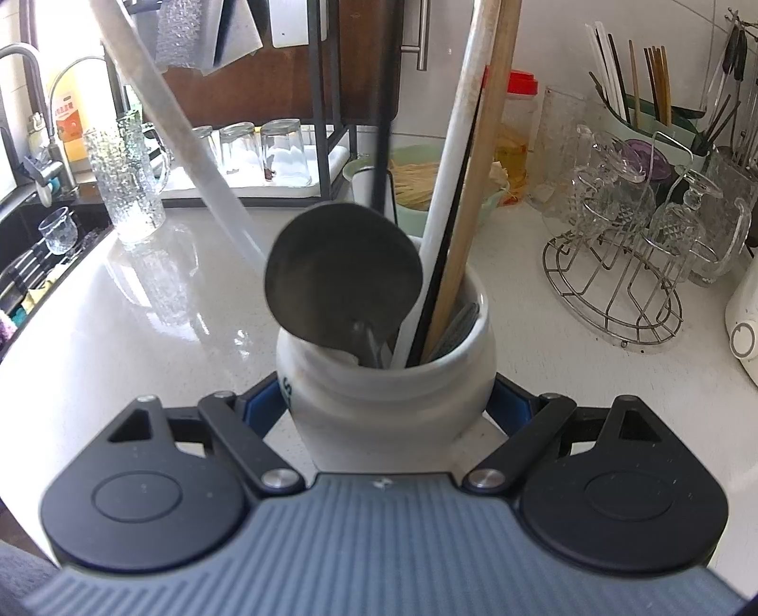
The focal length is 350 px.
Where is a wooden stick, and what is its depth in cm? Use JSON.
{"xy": [454, 259], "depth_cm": 10.6}
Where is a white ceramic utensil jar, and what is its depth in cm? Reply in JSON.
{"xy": [359, 420], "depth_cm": 9.0}
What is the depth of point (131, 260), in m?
0.332
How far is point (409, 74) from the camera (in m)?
0.400
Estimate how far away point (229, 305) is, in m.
0.283
